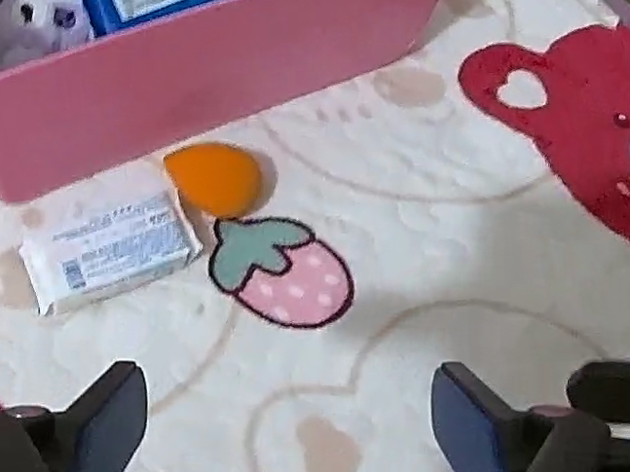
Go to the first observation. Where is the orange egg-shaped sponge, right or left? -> Left
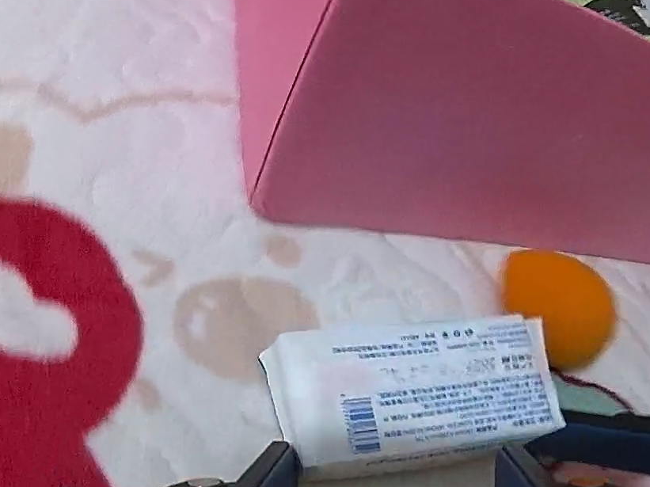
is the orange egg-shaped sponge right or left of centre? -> Right
